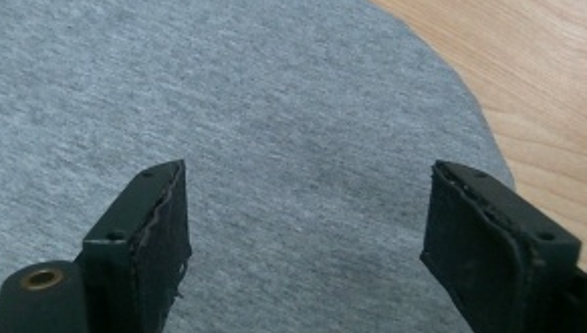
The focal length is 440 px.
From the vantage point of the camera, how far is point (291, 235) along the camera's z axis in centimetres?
12.8

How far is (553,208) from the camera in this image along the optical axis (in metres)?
0.151

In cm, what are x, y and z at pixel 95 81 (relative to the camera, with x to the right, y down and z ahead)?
(-6.4, -2.8, 13.9)

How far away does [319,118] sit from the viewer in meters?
0.144

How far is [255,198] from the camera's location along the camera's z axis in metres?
0.131

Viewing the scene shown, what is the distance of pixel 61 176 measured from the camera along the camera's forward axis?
124mm

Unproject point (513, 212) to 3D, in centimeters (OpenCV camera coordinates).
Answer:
(3.8, 0.8, 7.8)

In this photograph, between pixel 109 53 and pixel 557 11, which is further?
pixel 557 11

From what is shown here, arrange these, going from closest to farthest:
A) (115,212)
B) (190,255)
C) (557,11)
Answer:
(115,212) < (190,255) < (557,11)

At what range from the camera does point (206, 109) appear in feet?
0.462

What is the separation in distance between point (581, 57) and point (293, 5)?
0.397ft

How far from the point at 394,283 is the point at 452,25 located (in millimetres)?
112

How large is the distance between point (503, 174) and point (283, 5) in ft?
0.318

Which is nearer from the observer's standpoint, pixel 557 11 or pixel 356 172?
pixel 356 172

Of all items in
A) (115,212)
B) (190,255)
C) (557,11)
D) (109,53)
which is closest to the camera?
(115,212)

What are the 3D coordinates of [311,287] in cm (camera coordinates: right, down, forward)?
(0.5, 3.4, 12.2)

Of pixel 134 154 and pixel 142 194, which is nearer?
pixel 142 194

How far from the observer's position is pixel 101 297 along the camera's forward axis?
0.066m

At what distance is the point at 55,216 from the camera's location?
11.9cm

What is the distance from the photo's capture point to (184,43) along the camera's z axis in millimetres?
150

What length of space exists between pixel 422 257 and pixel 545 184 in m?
0.061
